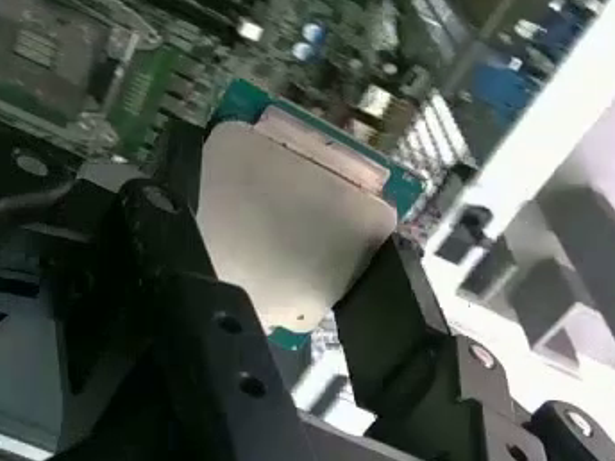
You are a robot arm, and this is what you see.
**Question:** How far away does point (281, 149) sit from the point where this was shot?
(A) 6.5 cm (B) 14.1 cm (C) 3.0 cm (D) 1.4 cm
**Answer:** B

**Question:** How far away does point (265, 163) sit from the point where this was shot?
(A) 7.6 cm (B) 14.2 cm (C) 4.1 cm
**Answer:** B

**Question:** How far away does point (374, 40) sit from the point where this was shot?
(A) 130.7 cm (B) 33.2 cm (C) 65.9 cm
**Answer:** B

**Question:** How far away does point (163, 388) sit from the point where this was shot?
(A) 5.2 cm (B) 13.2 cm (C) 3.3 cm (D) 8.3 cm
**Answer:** D

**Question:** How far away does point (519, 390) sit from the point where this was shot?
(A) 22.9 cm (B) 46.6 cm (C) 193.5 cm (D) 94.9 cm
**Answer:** B

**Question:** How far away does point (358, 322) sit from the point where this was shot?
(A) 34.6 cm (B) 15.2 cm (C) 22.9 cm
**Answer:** B

